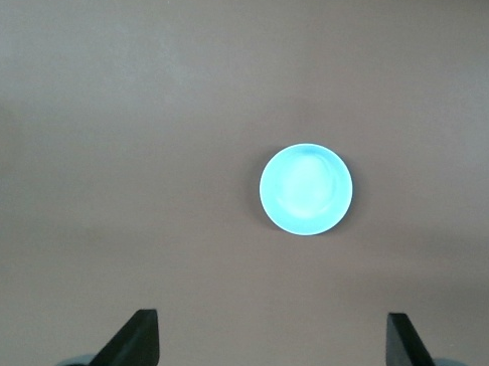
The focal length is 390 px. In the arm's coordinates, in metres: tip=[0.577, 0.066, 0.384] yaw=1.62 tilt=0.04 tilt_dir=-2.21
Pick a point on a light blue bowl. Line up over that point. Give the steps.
Light blue bowl: at (306, 182)
Going straight down, the gripper lands at: (299, 197)
Error right in the picture ≈ 0.009 m
Error up in the picture ≈ 0.022 m
Picture right, in the arm's axes = (cos(yaw), sin(yaw)) = (cos(1.62), sin(1.62)) = (-0.049, 0.999)
Picture up, in the arm's axes = (-sin(yaw), cos(yaw)) = (-0.999, -0.049)
Move = error right × picture right + error up × picture up = 0.009 × (-0.049, 0.999) + 0.022 × (-0.999, -0.049) = (-0.022, 0.008) m
Target = tip + move = (0.577, 0.066) + (-0.022, 0.008) = (0.555, 0.074) m
Length of the move = √((-0.022)² + 0.008²) = 0.023 m
Lined up already (within 0.02 m)? 0.023 ≥ 0.02, so no
